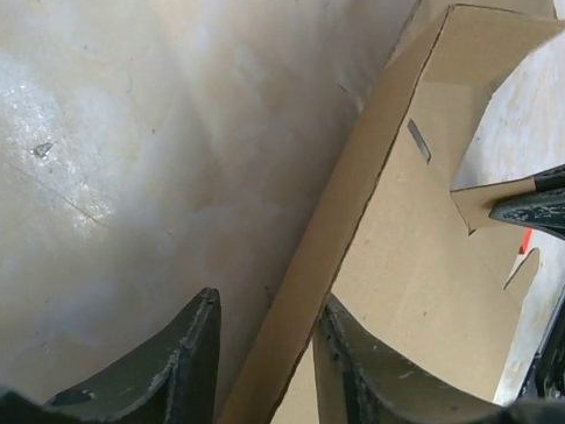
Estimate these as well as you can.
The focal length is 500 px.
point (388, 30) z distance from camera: 23cm
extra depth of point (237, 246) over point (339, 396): 7cm
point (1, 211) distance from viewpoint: 11cm
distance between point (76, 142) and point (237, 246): 6cm
